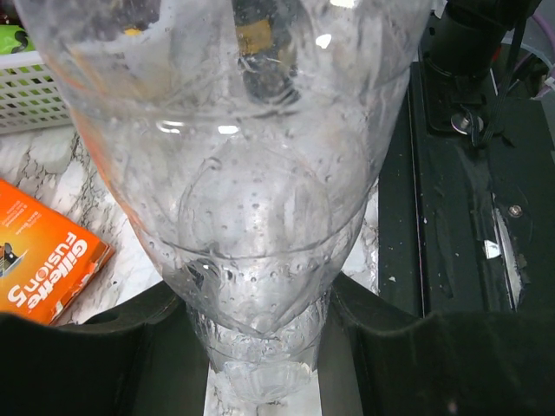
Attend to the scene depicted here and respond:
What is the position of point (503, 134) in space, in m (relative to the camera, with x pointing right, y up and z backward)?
(0.217, 0.075, -0.326)

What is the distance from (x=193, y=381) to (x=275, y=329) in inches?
1.44

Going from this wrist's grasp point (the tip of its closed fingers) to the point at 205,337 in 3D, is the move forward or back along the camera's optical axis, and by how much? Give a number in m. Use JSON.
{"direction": "back", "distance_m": 0.053}

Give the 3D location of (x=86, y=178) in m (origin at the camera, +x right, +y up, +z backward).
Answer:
(-0.188, 0.032, -0.327)

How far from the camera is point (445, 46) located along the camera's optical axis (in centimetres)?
34.2

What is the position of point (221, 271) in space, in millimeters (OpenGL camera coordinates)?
(-12, -12, -71)

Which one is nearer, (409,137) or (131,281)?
(131,281)

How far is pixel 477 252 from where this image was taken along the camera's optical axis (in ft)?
0.899

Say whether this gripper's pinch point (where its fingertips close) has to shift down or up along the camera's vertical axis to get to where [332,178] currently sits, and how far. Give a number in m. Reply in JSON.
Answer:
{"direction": "up", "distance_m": 0.025}

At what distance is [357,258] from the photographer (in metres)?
0.275

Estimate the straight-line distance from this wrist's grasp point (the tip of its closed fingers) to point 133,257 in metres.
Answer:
0.180

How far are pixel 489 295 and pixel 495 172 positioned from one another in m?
0.118

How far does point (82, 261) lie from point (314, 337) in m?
0.225

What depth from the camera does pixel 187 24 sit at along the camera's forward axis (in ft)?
0.174

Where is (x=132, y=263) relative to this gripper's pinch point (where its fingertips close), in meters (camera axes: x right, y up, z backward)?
(-0.117, -0.024, -0.133)

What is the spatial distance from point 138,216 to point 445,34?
1.227ft

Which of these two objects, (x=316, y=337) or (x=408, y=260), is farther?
(x=408, y=260)

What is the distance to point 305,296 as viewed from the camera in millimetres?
82

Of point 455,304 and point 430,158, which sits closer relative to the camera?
point 455,304

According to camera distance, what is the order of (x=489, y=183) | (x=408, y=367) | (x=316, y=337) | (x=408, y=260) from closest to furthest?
(x=408, y=367)
(x=316, y=337)
(x=408, y=260)
(x=489, y=183)

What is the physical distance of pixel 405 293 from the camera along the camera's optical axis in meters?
0.267

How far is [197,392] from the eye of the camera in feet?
0.344

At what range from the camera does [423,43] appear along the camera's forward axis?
1.264 ft

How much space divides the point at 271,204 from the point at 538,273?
0.936 feet

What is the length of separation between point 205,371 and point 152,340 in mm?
55

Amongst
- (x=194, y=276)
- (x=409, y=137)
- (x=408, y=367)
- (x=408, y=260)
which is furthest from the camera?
(x=409, y=137)

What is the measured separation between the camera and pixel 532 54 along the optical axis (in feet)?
1.252
